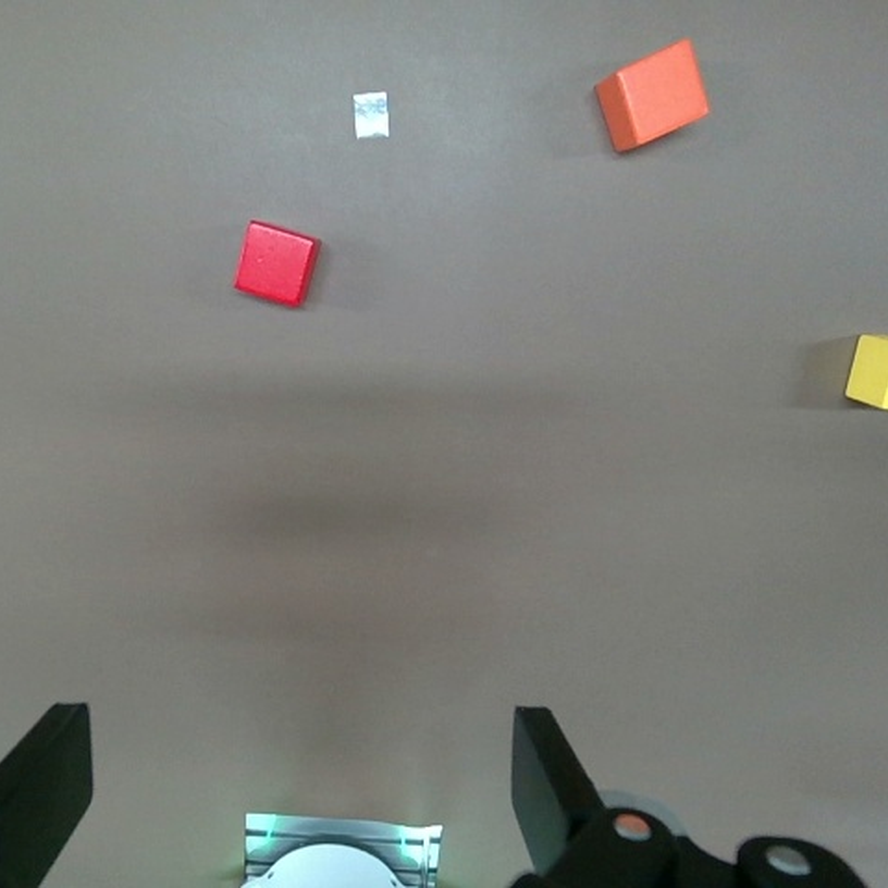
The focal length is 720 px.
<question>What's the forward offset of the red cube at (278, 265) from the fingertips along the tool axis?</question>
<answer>approx. 375 mm</answer>
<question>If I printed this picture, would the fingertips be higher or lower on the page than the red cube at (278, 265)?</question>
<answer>lower</answer>
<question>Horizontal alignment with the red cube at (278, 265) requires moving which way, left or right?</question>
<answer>left</answer>
